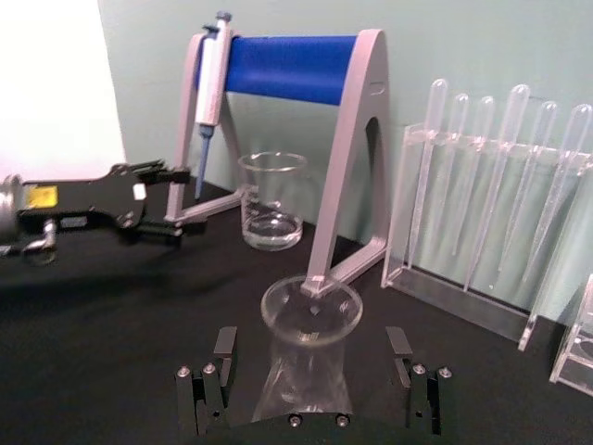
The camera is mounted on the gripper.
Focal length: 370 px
the point at (x=484, y=135) depth value:
13.0 inches
the point at (x=187, y=114) distance to camera:
20.1 inches
farther of the point at (x=289, y=156) and the point at (x=53, y=233):
the point at (x=289, y=156)
the point at (x=132, y=53) depth:
32.3 inches
nearest to cam (the point at (x=216, y=332)|the point at (x=405, y=63)):
the point at (x=216, y=332)
